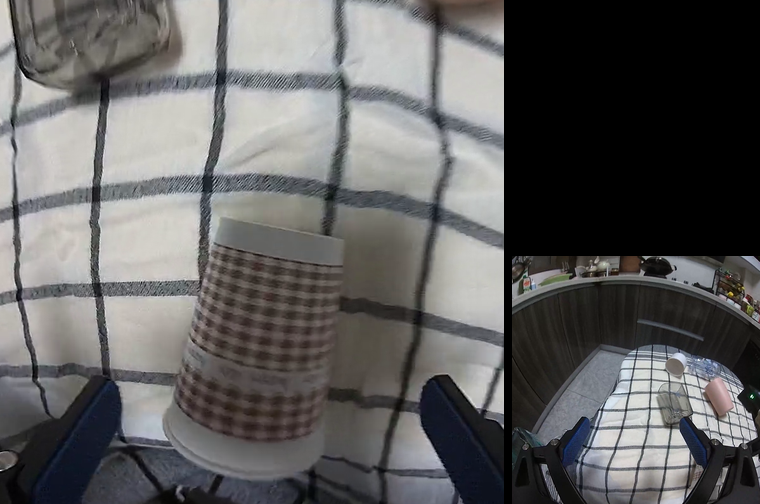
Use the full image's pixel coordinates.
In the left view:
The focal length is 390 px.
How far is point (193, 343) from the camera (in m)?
0.15
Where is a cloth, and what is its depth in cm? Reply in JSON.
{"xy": [149, 242], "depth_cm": 19.0}
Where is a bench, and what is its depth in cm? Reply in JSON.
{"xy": [485, 191], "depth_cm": 16.7}
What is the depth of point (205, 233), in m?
0.19
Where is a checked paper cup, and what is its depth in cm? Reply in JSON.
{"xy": [263, 349], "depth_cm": 13.4}
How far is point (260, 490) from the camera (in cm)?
23.2
